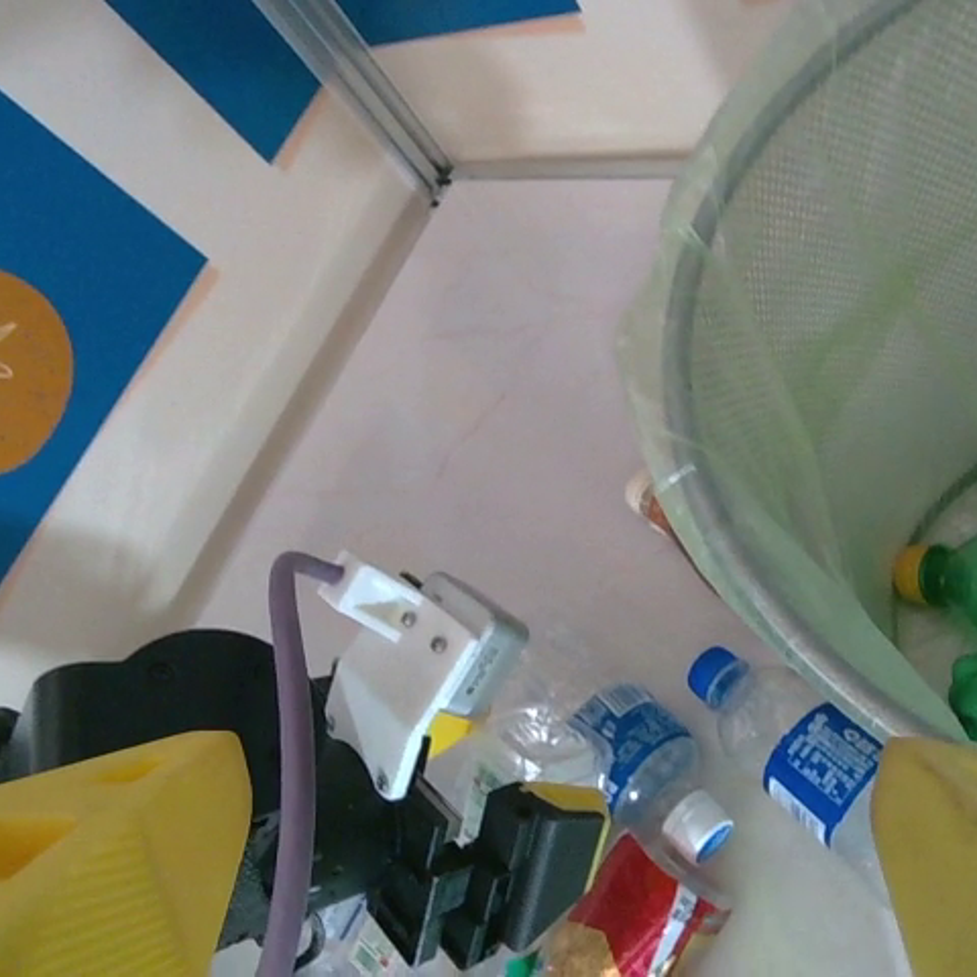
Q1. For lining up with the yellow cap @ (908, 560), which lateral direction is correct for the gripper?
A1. right

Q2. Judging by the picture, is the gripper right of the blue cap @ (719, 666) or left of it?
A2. left

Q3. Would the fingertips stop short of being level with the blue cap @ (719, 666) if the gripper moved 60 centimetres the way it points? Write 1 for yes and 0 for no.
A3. 0

